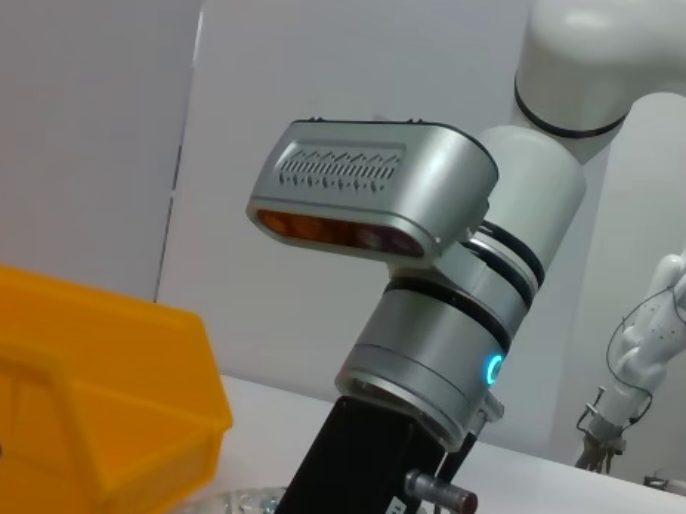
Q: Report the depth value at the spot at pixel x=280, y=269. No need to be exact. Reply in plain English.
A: The z-distance from the camera to the spot at pixel x=280, y=269 is 87cm.
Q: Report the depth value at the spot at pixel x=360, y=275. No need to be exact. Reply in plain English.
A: The z-distance from the camera to the spot at pixel x=360, y=275 is 85cm.
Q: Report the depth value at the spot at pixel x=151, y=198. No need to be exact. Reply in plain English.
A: The z-distance from the camera to the spot at pixel x=151, y=198 is 86cm.
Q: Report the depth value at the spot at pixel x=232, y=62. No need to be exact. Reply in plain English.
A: The z-distance from the camera to the spot at pixel x=232, y=62 is 86cm.
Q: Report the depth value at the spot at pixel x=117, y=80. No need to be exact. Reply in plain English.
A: The z-distance from the camera to the spot at pixel x=117, y=80 is 76cm.
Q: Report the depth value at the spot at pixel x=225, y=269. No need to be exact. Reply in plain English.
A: The z-distance from the camera to the spot at pixel x=225, y=269 is 88cm.
